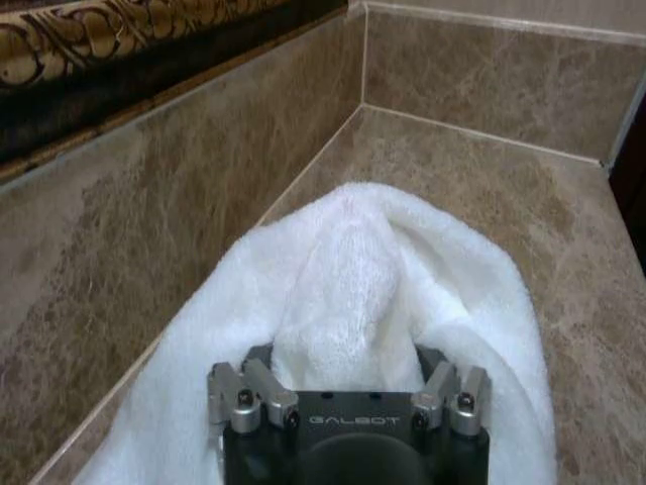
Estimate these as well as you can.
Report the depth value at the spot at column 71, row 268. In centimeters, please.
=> approx. 17.7 centimeters
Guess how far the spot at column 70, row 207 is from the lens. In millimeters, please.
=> approx. 169 millimeters
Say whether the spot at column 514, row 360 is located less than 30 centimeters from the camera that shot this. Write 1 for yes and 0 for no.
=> 1
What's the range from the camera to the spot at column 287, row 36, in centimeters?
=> approx. 31.0 centimeters
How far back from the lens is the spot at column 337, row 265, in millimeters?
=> approx. 191 millimeters
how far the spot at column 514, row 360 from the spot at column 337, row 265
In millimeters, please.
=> approx. 102 millimeters
